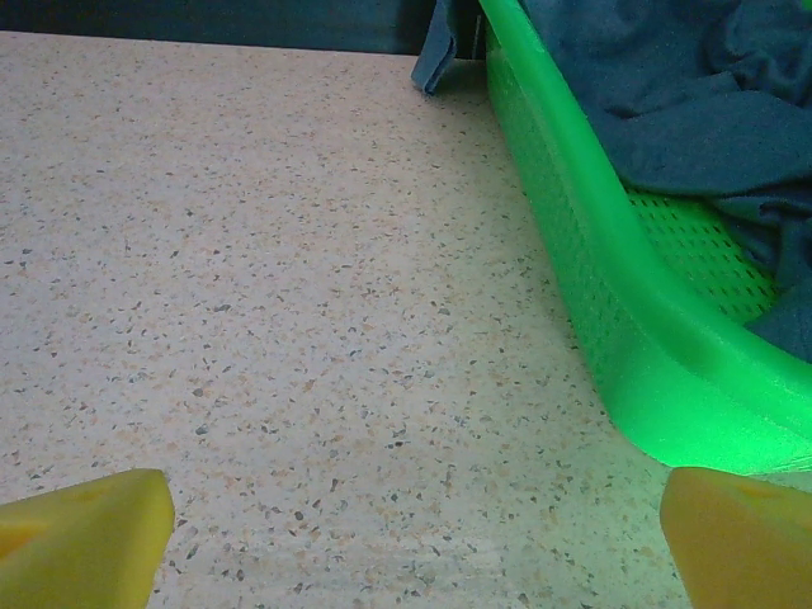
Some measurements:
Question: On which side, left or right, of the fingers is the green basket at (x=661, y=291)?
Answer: right

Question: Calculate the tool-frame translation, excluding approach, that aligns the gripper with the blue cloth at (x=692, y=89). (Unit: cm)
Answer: right by 18.3cm, then up by 5.9cm

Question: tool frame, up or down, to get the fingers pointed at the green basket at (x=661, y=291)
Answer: up

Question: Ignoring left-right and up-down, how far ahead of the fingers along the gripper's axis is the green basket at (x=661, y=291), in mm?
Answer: ~36mm

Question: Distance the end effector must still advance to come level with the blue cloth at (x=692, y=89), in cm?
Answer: ~28.4cm

